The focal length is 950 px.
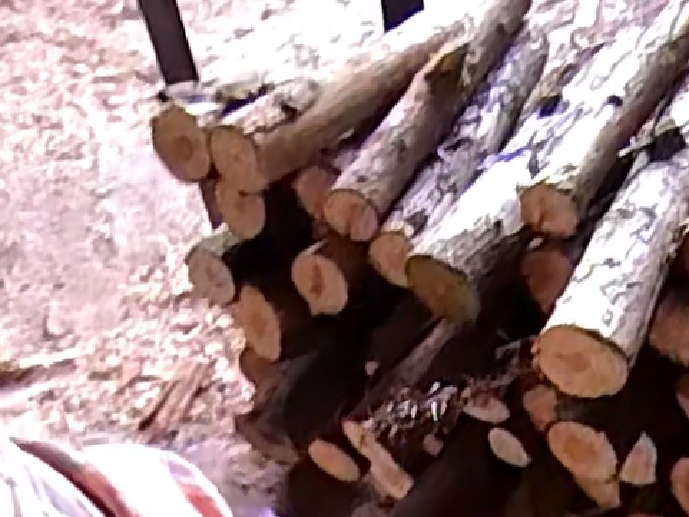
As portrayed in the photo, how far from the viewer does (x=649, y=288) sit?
822 millimetres

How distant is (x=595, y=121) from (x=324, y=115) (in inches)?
12.88

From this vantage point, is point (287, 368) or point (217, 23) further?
point (217, 23)

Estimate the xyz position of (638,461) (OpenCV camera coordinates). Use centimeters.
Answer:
(31.6, 21.9, 100.7)

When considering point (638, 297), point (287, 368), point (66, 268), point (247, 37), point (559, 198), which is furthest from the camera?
point (247, 37)

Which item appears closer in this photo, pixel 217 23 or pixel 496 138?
pixel 496 138

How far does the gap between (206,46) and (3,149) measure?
24.82 inches

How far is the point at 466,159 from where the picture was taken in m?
1.16

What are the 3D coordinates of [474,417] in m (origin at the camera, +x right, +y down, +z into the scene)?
(0.158, 0.193, 1.152)

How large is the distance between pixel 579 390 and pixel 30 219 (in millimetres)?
1878

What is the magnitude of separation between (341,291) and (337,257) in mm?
60

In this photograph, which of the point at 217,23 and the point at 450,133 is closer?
the point at 450,133

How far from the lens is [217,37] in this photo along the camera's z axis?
283.0 cm

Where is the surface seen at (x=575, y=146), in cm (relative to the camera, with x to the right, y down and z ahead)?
(25.4, -12.3, 103.4)

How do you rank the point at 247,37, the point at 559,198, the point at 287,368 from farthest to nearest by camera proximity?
1. the point at 247,37
2. the point at 287,368
3. the point at 559,198

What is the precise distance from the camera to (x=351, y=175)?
3.526ft

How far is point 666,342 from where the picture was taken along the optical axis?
0.93 meters

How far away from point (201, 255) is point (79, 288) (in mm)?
1048

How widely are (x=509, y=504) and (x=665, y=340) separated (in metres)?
0.34

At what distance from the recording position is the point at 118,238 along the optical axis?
7.575 feet

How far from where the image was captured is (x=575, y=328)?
77.9 cm

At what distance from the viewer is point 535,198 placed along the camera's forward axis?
3.117 ft

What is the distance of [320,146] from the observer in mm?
1176
